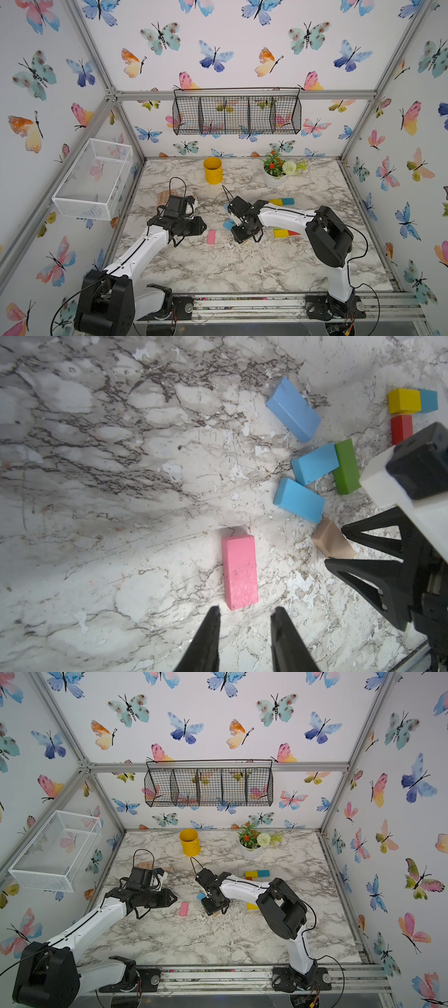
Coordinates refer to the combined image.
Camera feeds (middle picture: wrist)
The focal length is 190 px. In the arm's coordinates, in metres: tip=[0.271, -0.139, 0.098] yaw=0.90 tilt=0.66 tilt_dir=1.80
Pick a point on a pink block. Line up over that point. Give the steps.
Pink block: at (240, 571)
Where the gripper would land: (203, 568)
Error right in the picture ≈ 0.029 m
Error up in the picture ≈ -0.003 m
Picture right, in the arm's axes = (cos(yaw), sin(yaw)) = (cos(0.90), sin(0.90)) = (0.622, 0.783)
Picture up, in the arm's axes = (-sin(yaw), cos(yaw)) = (-0.783, 0.622)
Move = error right · picture right + error up · picture up = 0.029 · (0.622, 0.783) + (-0.003) · (-0.783, 0.622) = (0.020, 0.021) m
Target = tip + move = (0.271, -0.139) + (0.020, 0.021) = (0.291, -0.118) m
Length of the move = √(0.020² + 0.021²) = 0.029 m
Already lined up (within 0.02 m)? 0.029 ≥ 0.02, so no
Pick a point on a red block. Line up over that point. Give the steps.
Red block: at (400, 429)
Where the gripper would land: (203, 568)
Error right in the picture ≈ 0.291 m
Error up in the picture ≈ 0.166 m
Picture right, in the arm's axes = (cos(yaw), sin(yaw)) = (cos(0.90), sin(0.90)) = (0.622, 0.783)
Picture up, in the arm's axes = (-sin(yaw), cos(yaw)) = (-0.783, 0.622)
Move = error right · picture right + error up · picture up = 0.291 · (0.622, 0.783) + 0.166 · (-0.783, 0.622) = (0.051, 0.331) m
Target = tip + move = (0.271, -0.139) + (0.051, 0.331) = (0.322, 0.192) m
Length of the move = √(0.051² + 0.331²) = 0.335 m
Already lined up (within 0.02 m)? 0.335 ≥ 0.02, so no
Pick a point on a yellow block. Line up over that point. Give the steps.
Yellow block: at (405, 400)
Where the gripper would land: (203, 568)
Error right in the picture ≈ 0.296 m
Error up in the picture ≈ 0.206 m
Picture right, in the arm's axes = (cos(yaw), sin(yaw)) = (cos(0.90), sin(0.90)) = (0.622, 0.783)
Picture up, in the arm's axes = (-sin(yaw), cos(yaw)) = (-0.783, 0.622)
Move = error right · picture right + error up · picture up = 0.296 · (0.622, 0.783) + 0.206 · (-0.783, 0.622) = (0.023, 0.360) m
Target = tip + move = (0.271, -0.139) + (0.023, 0.360) = (0.294, 0.221) m
Length of the move = √(0.023² + 0.360²) = 0.361 m
Already lined up (within 0.02 m)? 0.361 ≥ 0.02, so no
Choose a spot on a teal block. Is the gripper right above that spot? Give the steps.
Teal block: at (427, 400)
Where the gripper would land: (203, 568)
Error right in the picture ≈ 0.367 m
Error up in the picture ≈ 0.223 m
Picture right, in the arm's axes = (cos(yaw), sin(yaw)) = (cos(0.90), sin(0.90)) = (0.622, 0.783)
Picture up, in the arm's axes = (-sin(yaw), cos(yaw)) = (-0.783, 0.622)
Move = error right · picture right + error up · picture up = 0.367 · (0.622, 0.783) + 0.223 · (-0.783, 0.622) = (0.054, 0.426) m
Target = tip + move = (0.271, -0.139) + (0.054, 0.426) = (0.325, 0.287) m
Length of the move = √(0.054² + 0.426²) = 0.429 m
Lined up (within 0.02 m)? 0.429 ≥ 0.02, so no
